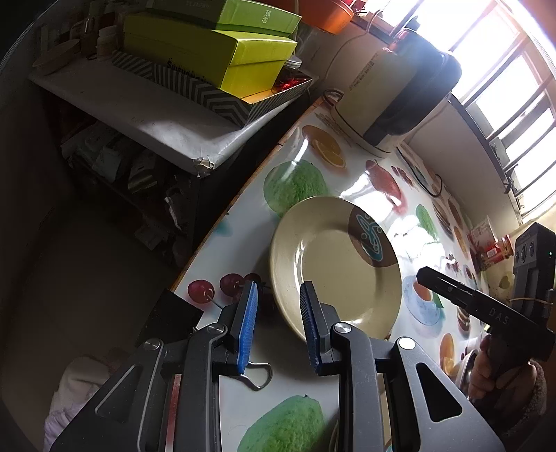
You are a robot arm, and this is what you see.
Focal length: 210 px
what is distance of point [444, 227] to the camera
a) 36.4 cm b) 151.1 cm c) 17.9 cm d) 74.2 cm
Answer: a
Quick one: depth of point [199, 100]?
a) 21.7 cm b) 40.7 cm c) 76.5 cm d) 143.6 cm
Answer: a
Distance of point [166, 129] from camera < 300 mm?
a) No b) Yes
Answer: b
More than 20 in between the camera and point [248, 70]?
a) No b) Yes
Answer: a
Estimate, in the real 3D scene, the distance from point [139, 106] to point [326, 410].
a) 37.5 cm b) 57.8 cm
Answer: a
